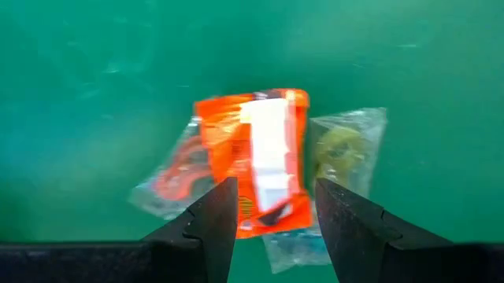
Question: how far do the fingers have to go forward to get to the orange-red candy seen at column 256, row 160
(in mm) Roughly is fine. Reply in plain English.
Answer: About 12 millimetres, forward only.

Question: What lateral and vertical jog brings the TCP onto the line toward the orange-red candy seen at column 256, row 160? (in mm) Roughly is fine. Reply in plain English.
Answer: Just 9 millimetres left and 7 millimetres up.

